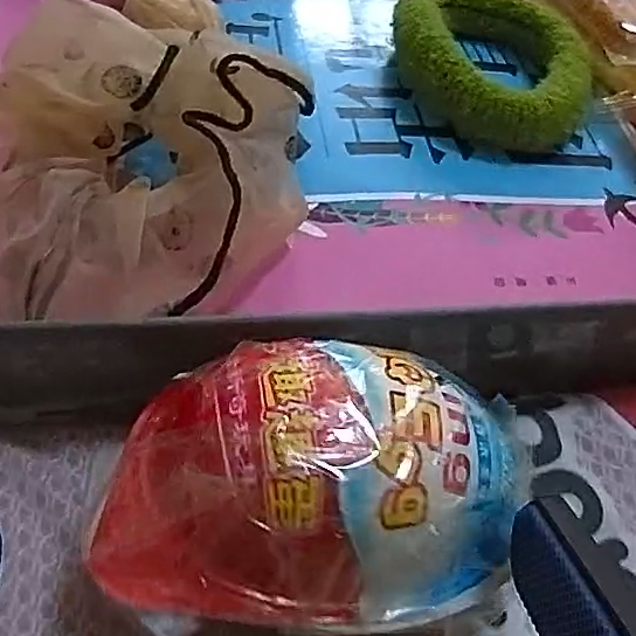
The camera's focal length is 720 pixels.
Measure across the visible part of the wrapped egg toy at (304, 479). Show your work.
Physical size ~ 4.6 cm
Endpoints: (298, 339), (311, 631)
Apparent size = sqrt((311 - 298)**2 + (631 - 339)**2) = 292 px
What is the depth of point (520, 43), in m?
0.237
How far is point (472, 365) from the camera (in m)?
0.146
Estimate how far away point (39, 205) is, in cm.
15.1
